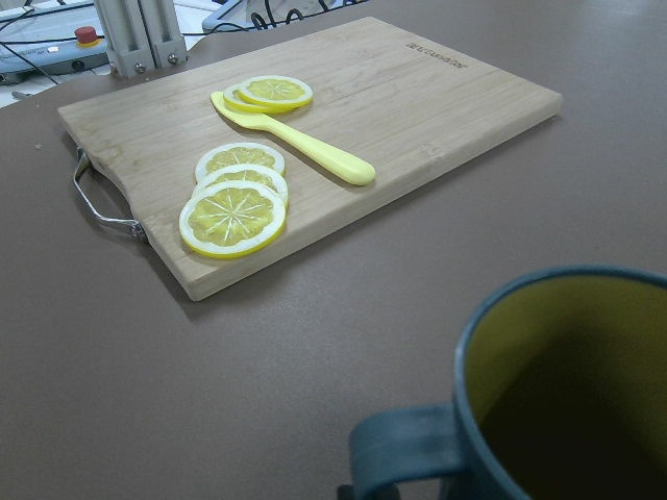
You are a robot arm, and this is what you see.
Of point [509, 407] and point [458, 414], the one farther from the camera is point [509, 407].
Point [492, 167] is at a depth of 344mm.
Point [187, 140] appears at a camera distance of 345mm.
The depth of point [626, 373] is 145mm.
